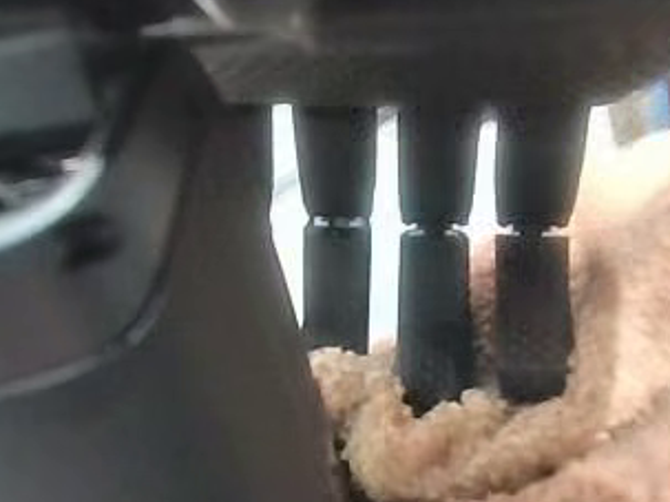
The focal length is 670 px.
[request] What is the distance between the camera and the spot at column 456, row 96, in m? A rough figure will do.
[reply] Measured from the camera, the spot at column 456, row 96 is 0.07m away.
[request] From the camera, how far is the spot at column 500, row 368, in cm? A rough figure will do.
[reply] The depth of the spot at column 500, row 368 is 10cm.
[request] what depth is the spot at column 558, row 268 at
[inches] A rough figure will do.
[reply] In camera coordinates, the spot at column 558, row 268 has a depth of 4in.
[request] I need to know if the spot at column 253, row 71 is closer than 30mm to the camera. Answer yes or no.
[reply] No
